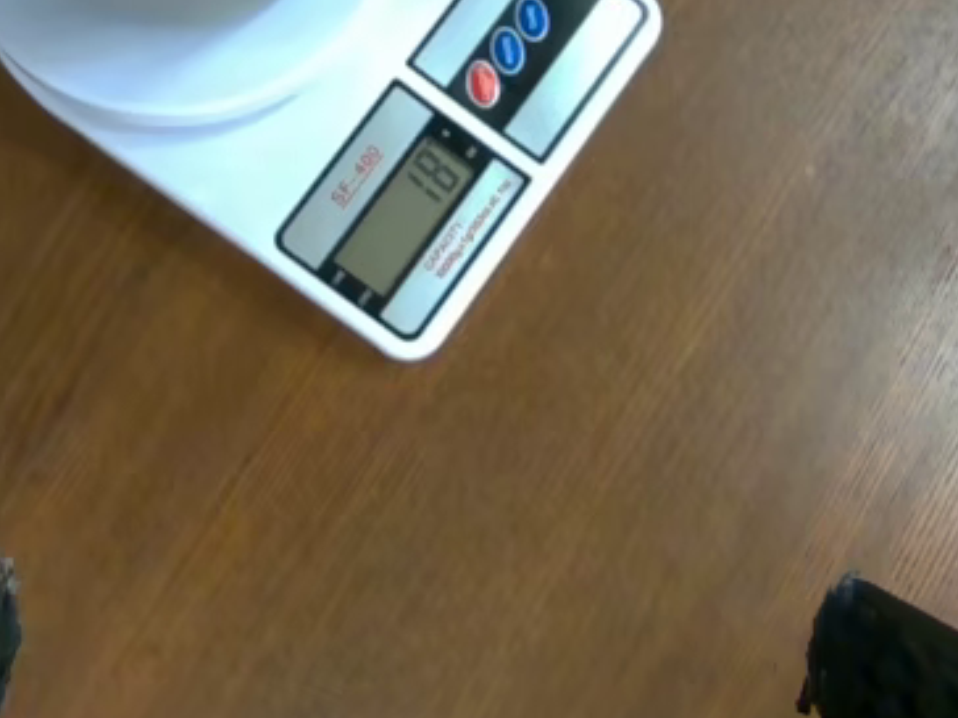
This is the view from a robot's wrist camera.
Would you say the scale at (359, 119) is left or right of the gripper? left
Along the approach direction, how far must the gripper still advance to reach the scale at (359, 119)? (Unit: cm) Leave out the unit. 20.8
